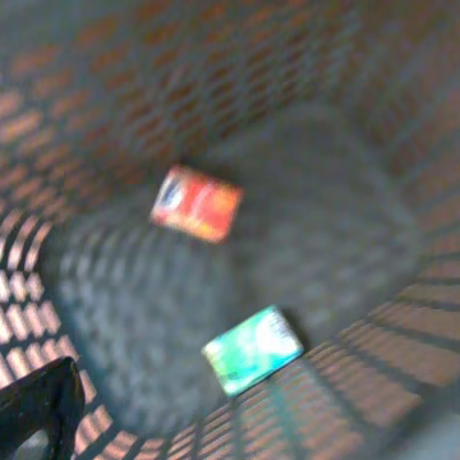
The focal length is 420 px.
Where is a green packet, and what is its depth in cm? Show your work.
Pixel: (258, 346)
Opposite edges: (216, 372), (290, 328)
Size in pixels = sqrt((290 - 216)**2 + (372 - 328)**2) = 86 px
True size ~ 7.8 cm
Distance = focal length * true size / size in pixels = 420 * 7.8 / 86 = 38.1 cm
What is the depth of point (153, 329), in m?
0.402
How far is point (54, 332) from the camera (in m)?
0.366
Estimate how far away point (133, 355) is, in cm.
39.6
